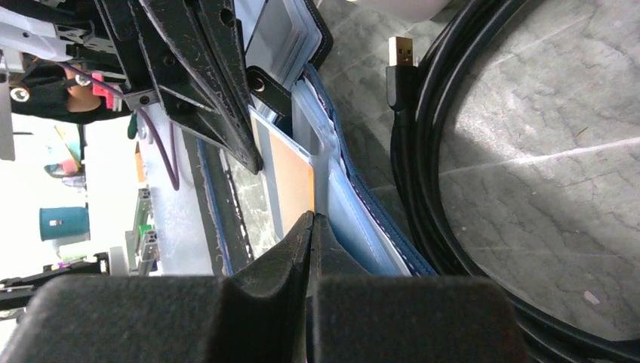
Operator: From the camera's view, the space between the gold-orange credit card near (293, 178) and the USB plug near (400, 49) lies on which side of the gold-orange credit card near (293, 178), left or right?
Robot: right
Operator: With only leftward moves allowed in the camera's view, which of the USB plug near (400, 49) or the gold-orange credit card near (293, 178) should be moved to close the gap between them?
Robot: the USB plug
